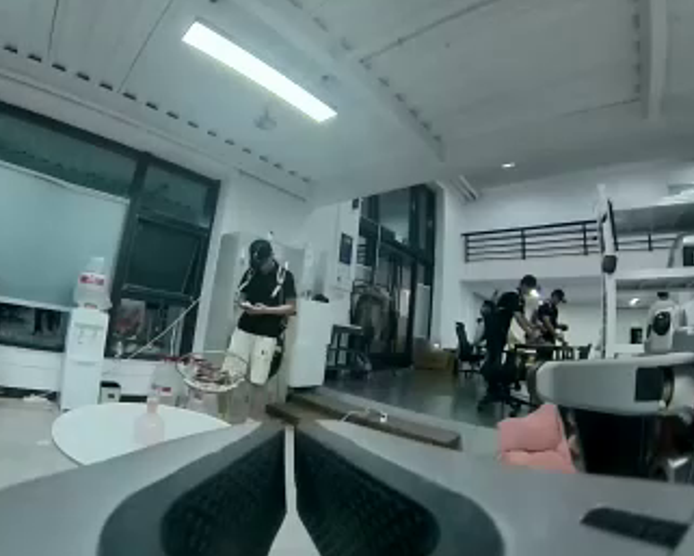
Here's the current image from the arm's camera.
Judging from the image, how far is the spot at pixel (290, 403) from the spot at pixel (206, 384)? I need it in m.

1.46 m

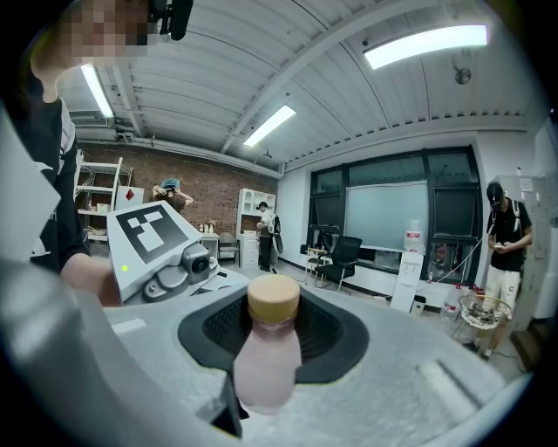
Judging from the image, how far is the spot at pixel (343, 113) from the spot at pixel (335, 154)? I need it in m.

0.94 m

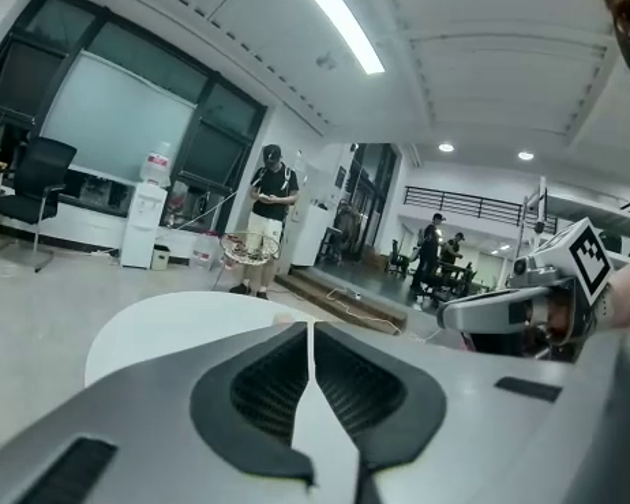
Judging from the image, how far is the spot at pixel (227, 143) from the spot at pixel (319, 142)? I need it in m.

1.70 m

